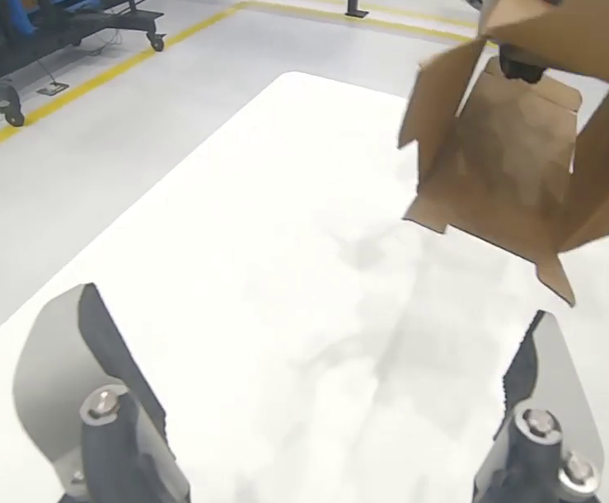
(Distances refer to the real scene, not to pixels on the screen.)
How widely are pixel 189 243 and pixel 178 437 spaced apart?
0.20 meters

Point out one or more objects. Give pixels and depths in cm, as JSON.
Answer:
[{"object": "bench", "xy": [222, 251], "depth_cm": 41.6}, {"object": "carton", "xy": [509, 150], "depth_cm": 24.5}]

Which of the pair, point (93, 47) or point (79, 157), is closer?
point (79, 157)

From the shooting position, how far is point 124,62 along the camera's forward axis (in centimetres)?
231.5

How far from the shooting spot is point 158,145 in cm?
170.6

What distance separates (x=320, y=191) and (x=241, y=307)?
0.637 ft

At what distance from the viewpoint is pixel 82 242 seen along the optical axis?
51.38 inches

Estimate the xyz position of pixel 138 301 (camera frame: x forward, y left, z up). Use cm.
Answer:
(36.8, 15.3, -4.6)

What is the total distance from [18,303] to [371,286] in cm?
115.5

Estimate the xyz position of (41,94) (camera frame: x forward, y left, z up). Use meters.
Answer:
(2.050, 1.294, 0.772)

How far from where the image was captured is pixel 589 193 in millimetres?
186

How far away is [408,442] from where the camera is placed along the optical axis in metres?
0.28

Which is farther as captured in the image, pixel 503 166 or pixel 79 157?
pixel 79 157

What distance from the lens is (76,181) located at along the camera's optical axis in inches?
60.38

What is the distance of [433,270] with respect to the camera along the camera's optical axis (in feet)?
1.34

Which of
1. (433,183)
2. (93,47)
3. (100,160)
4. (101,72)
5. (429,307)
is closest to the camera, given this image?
(433,183)

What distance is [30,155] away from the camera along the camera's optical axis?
1.66 meters

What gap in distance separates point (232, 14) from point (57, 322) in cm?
330.5
